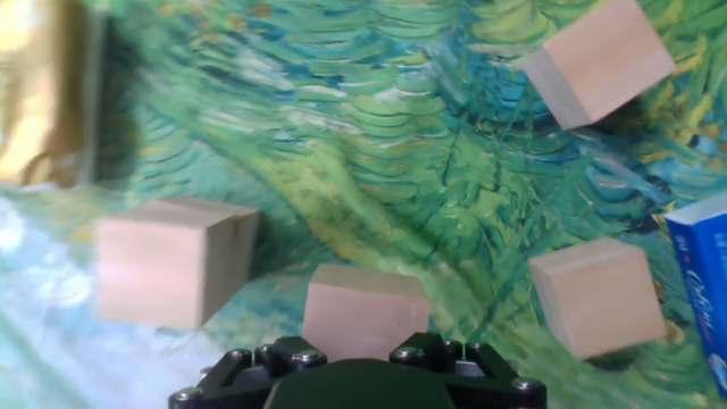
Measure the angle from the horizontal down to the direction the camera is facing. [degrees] 84°
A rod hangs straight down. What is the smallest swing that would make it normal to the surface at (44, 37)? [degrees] 19°
